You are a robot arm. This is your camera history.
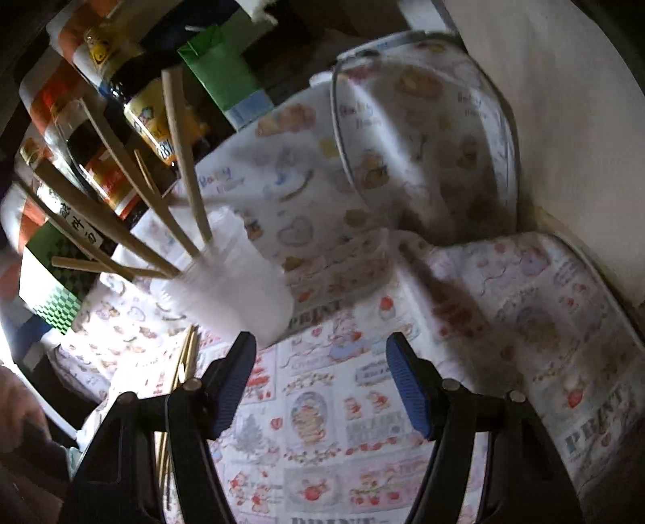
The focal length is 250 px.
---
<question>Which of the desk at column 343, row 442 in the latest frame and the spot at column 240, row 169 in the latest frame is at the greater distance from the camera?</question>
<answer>The spot at column 240, row 169 in the latest frame</answer>
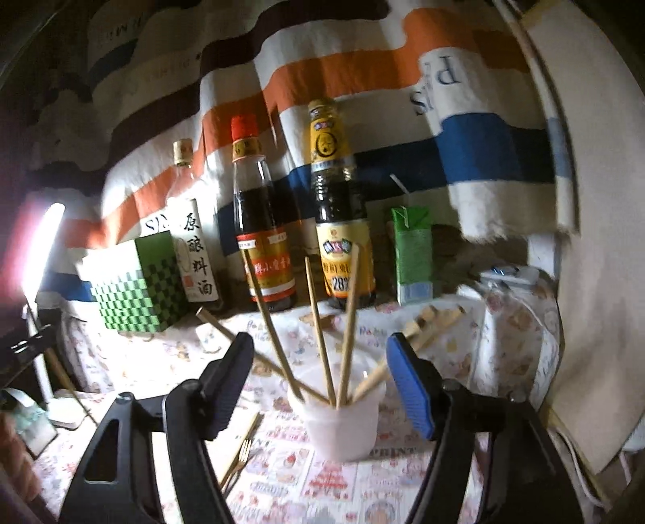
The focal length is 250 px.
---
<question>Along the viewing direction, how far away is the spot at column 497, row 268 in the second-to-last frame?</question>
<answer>Around 5.7 inches</answer>
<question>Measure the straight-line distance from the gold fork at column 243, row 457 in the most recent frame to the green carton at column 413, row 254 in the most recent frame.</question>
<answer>Around 12.4 inches</answer>
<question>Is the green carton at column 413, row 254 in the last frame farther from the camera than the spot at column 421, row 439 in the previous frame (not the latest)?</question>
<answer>Yes</answer>
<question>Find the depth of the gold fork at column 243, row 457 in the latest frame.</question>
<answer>Around 9.0 inches</answer>
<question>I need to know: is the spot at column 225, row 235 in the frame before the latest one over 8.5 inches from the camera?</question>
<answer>No</answer>
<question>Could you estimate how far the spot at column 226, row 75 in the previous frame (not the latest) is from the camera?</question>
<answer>Around 5.7 inches</answer>
